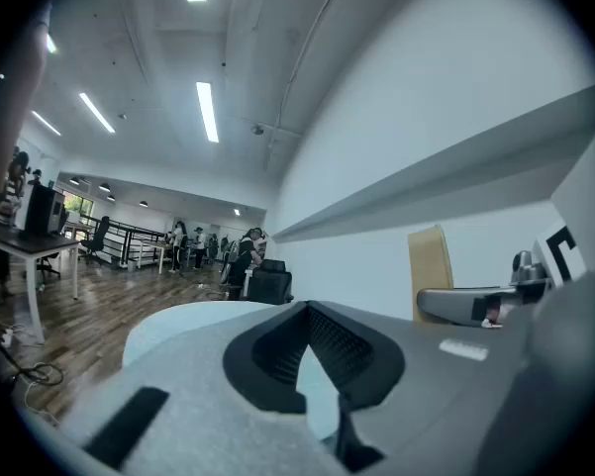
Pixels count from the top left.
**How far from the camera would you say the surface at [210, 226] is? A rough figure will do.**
4.6 meters

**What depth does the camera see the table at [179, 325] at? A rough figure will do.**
0.5 meters

